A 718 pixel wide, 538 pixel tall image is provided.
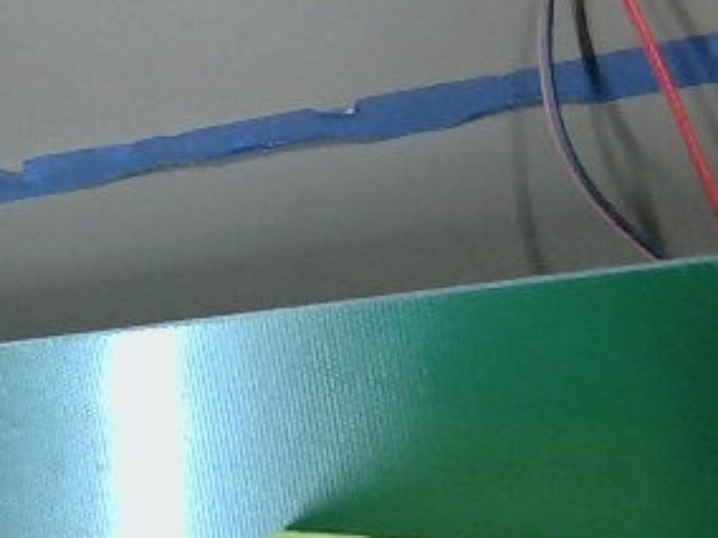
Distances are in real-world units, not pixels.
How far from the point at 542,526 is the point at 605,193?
0.088m

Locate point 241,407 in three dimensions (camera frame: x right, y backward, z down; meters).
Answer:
(-0.021, -0.204, 0.024)

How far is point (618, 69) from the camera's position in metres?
0.250

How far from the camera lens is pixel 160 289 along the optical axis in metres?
0.284

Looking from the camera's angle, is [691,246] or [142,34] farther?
[142,34]

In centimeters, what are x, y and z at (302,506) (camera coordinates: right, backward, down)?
(-1.0, -20.0, 4.1)

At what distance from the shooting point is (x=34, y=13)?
0.964 feet

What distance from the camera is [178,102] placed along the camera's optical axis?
11.08 inches

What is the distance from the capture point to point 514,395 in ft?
0.617

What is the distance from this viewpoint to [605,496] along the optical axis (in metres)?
0.184

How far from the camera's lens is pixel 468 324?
19.0cm

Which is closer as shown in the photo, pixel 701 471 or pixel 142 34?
pixel 701 471

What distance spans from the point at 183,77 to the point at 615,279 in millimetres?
136

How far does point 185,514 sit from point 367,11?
12.2cm

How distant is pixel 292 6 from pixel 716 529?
15.4 centimetres

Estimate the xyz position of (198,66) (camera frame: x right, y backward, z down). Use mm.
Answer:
(-38, -280, -48)

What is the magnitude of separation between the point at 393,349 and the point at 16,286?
13.9cm

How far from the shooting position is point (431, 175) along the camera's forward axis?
0.861ft

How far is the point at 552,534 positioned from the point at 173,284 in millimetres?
128

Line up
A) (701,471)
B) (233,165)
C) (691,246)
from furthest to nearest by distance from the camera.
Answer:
(233,165) > (691,246) > (701,471)

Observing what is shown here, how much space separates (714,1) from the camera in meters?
0.244

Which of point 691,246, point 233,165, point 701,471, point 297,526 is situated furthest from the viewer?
point 233,165

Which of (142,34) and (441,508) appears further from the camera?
(142,34)
